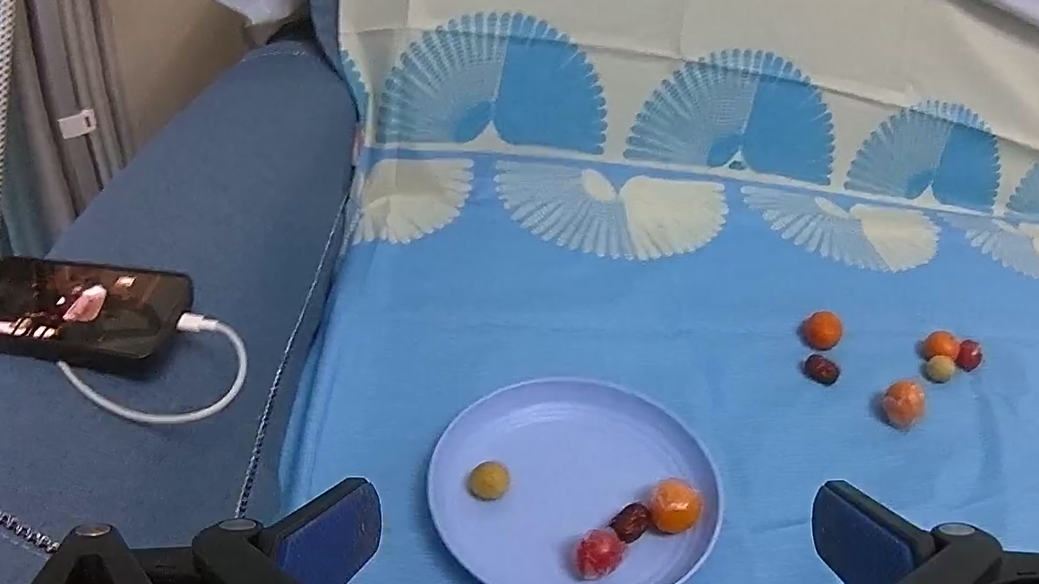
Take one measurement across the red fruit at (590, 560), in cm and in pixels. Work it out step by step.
True span ≈ 3.6 cm
Edges: (576, 575), (616, 535)
Span in pixels = √((616 - 576)² + (575 - 535)²) = 57 px
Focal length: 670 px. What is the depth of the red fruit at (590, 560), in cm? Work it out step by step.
Depth = focal length × true span / span in pixels = 670 × 3.6 / 57 = 42.3 cm
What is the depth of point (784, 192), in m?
0.816
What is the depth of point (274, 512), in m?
0.389
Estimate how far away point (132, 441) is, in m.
0.272
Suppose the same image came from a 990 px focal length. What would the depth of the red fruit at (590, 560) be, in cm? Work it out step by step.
Depth = focal length × true span / span in pixels = 990 × 3.6 / 57 = 62.5 cm
